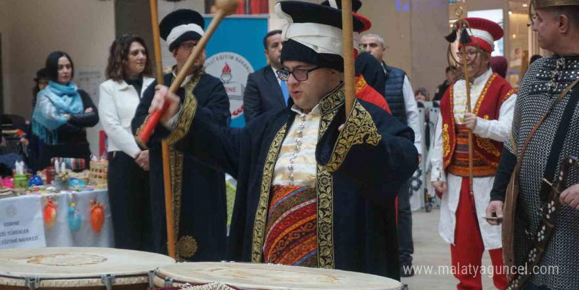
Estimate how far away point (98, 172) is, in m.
6.301
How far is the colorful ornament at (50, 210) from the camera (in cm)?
575.4
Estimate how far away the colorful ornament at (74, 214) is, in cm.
591.4
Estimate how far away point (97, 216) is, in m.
6.035
